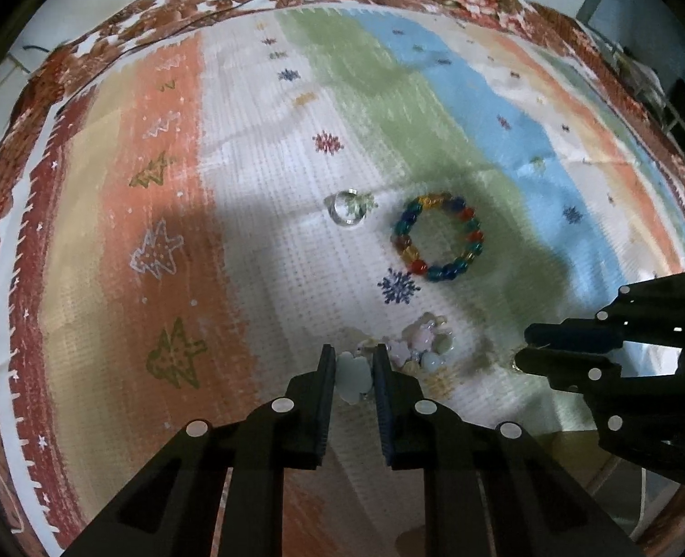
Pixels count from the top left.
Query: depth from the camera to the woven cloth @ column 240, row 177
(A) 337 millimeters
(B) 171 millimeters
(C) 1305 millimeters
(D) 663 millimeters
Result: (B) 171 millimeters
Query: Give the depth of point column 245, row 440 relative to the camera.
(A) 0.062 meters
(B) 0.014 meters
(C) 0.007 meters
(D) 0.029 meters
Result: (A) 0.062 meters
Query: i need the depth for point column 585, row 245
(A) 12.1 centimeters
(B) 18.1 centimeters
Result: (B) 18.1 centimeters
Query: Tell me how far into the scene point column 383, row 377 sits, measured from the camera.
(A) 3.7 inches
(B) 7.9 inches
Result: (A) 3.7 inches
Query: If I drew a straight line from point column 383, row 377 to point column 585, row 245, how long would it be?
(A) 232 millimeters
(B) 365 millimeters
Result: (A) 232 millimeters
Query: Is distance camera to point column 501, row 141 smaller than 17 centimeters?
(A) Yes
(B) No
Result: (B) No
